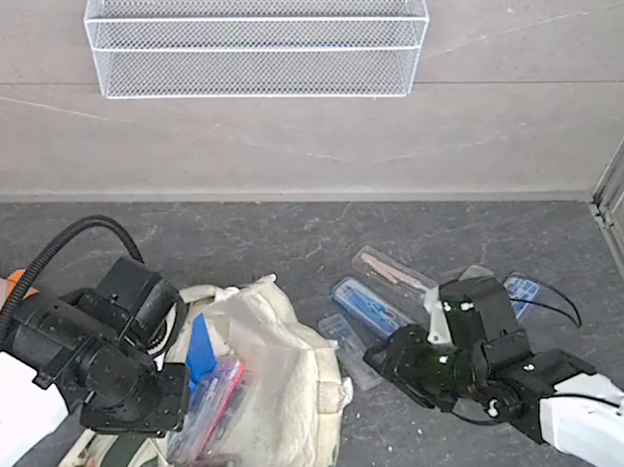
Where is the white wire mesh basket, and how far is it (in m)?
(235, 51), 1.007 m
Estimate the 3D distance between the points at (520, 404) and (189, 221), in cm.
69.7
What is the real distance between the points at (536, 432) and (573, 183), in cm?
78.3
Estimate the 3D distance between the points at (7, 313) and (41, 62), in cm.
65.6
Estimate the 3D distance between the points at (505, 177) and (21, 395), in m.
1.014
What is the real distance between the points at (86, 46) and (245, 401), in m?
0.511
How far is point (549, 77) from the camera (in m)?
1.090
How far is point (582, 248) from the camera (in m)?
1.173
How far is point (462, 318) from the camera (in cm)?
69.5
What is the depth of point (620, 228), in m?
1.263
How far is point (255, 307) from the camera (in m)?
0.831
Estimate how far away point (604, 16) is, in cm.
100.4
